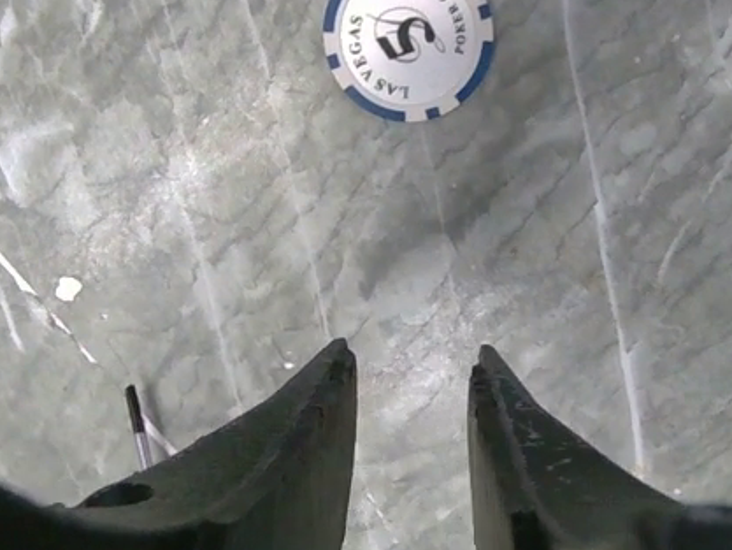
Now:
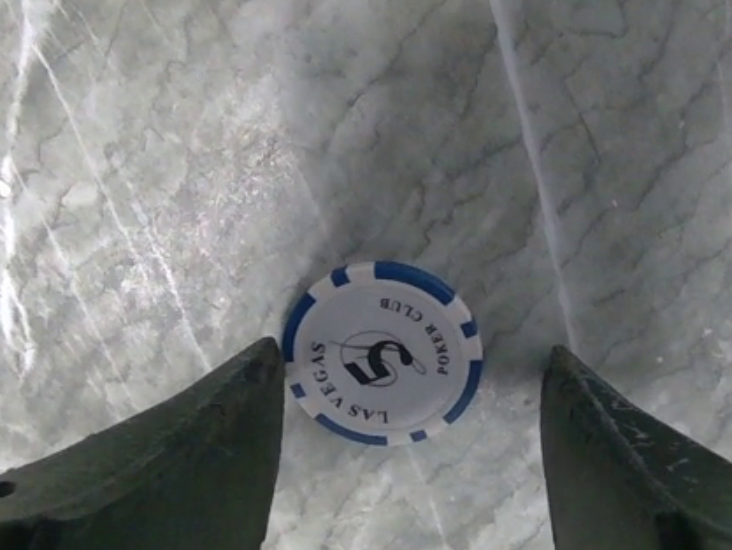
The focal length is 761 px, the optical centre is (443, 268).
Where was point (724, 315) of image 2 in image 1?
[690, 22]
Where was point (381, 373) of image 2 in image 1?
[407, 49]
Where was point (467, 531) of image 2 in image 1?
[464, 221]
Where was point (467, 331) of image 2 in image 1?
[483, 13]
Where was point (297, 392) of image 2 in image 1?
[333, 63]
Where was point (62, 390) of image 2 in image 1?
[119, 54]
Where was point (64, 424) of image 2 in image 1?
[115, 89]
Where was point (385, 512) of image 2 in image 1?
[394, 196]
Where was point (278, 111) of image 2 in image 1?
out of view
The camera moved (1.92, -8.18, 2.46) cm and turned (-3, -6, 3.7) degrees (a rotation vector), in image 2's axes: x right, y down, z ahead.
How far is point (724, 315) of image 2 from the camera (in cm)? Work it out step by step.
Same point in image 1: (690, 22)
Lens distortion: small
With the camera's turn undone = (690, 22) rotated by (3, 6, -3.7) degrees = (768, -53)
Disparity in y = -53 - 315 = -368 px
Pixels from centre = -53 - 268 = -321 px
Depth = (focal length · move down - pixels from centre · move ahead) / disparity = (761 · (-8.18) - (-321) · 2.46) / (-368) = (-6224.98 - (-789.66)) / (-368) = -5435.32 / (-368) = 14.8 cm
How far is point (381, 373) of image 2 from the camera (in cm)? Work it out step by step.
Same point in image 1: (407, 49)
Lens distortion: small
With the camera's turn undone = (407, 49) rotated by (3, 6, -3.7) degrees = (471, 6)
Disparity in y = 6 - 373 = -367 px
Pixels from centre = 6 - 268 = -262 px
Depth = (focal length · move down - pixels from centre · move ahead) / disparity = (761 · (-8.18) - (-262) · 2.46) / (-367) = (-6224.98 - (-644.52)) / (-367) = -5580.46 / (-367) = 15.2 cm
